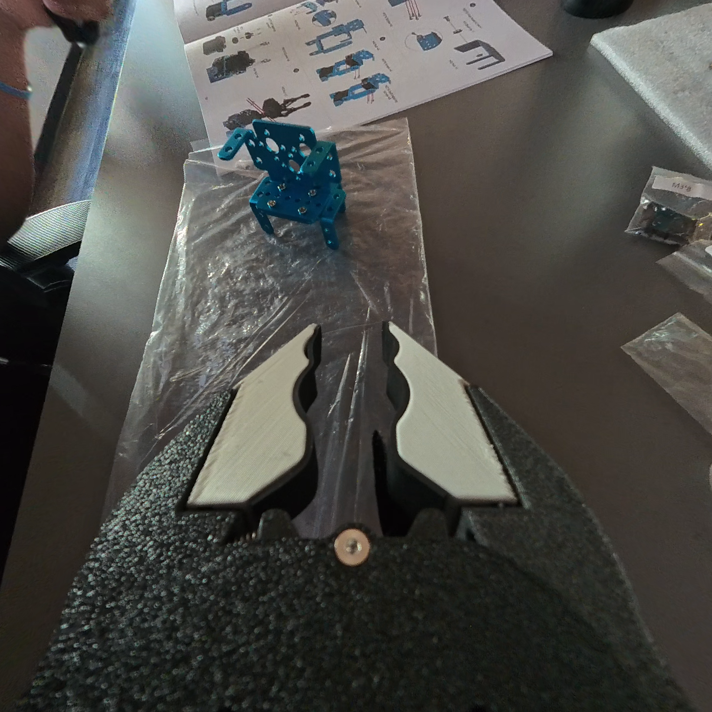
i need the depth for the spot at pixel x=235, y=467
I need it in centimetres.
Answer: 6.9 cm from the camera.
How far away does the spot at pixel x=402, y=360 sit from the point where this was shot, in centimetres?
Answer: Approximately 10.6 cm.
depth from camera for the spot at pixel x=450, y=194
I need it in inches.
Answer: I'd say 7.9 in.
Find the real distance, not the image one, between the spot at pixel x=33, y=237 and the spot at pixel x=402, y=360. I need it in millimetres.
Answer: My estimate is 599 mm.
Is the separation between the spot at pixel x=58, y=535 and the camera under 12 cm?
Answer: No
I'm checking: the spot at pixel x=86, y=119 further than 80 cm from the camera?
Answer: Yes
